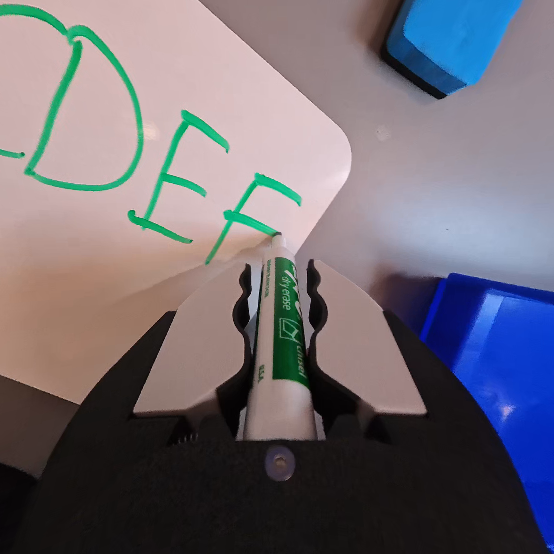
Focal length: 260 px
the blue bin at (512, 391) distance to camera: 21.9 cm
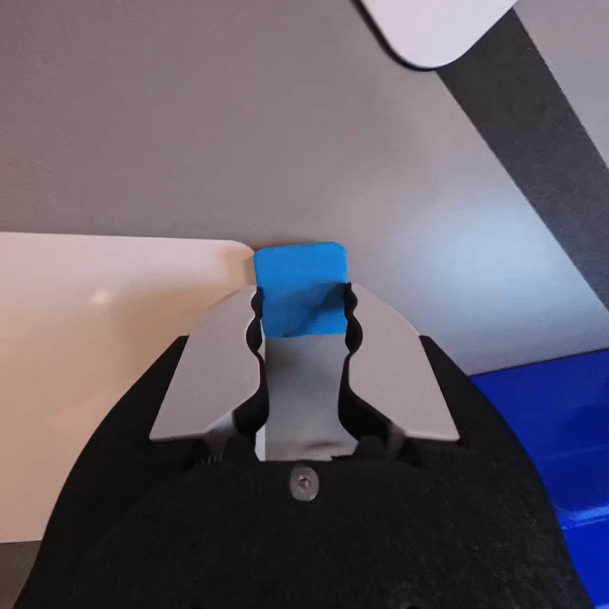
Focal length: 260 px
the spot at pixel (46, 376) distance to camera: 16.6 cm
